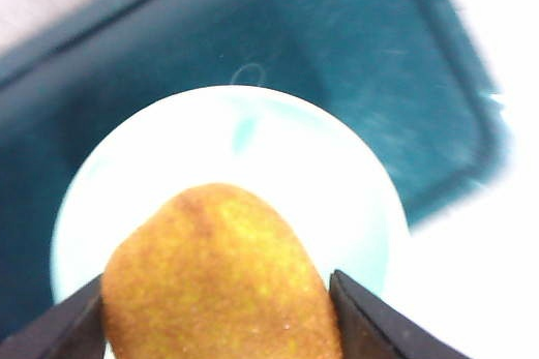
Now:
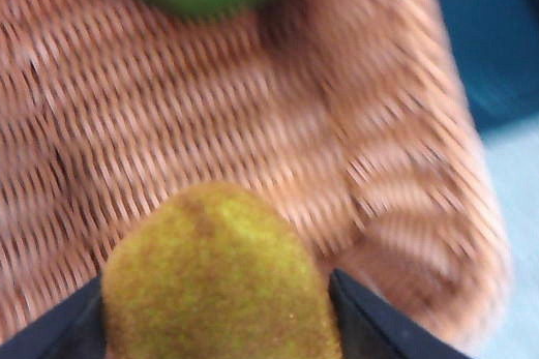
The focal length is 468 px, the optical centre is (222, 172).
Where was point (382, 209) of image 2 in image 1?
out of view
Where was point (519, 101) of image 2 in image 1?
hidden
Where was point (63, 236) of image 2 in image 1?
out of view
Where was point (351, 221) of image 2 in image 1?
out of view
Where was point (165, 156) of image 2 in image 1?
out of view
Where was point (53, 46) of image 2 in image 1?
out of view
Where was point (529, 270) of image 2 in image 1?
out of view
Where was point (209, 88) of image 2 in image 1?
out of view
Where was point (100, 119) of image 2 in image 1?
out of view
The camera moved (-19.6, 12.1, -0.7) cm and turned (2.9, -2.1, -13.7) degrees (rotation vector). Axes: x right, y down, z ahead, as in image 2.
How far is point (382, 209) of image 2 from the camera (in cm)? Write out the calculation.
Match in image 1: out of view, so can't triangulate
Depth ≈ 20.6 cm
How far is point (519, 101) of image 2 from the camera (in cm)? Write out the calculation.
Match in image 1: hidden, so can't triangulate
Depth ≈ 23.0 cm
